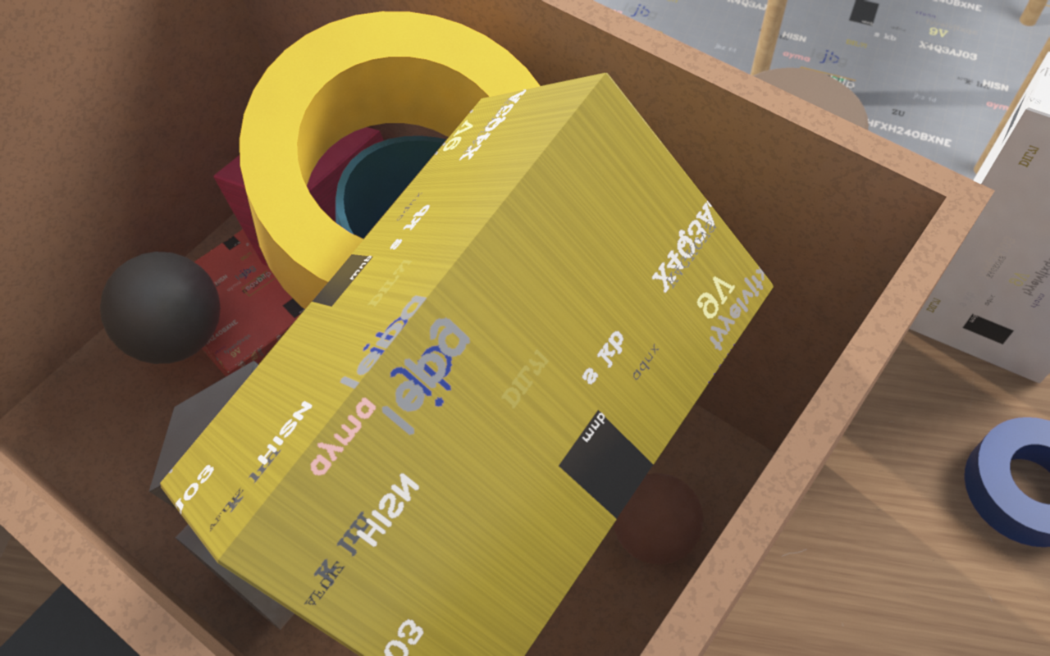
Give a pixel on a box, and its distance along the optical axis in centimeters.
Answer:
(477, 383), 24.3 centimeters

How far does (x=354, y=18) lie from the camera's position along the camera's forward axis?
345 millimetres

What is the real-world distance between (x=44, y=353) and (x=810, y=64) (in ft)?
4.67

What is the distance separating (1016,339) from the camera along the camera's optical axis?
0.49 metres

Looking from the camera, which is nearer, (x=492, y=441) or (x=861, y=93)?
(x=492, y=441)

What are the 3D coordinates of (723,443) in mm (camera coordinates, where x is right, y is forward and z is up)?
(104, 491, -60)

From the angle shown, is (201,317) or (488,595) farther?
(201,317)

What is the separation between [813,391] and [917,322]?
132mm

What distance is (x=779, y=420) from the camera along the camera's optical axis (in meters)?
0.46

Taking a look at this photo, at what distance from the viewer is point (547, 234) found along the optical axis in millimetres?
249

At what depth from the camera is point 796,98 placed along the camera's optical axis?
32.2cm

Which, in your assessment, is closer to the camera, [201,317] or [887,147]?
[887,147]

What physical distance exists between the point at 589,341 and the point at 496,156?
5.9 cm

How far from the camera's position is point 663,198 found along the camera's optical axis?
268 mm

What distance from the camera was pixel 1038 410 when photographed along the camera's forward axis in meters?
0.50

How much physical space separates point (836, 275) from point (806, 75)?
119mm

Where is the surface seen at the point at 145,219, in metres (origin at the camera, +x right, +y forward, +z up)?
(-0.210, 0.521, 0.060)

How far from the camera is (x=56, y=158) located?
45.2 centimetres
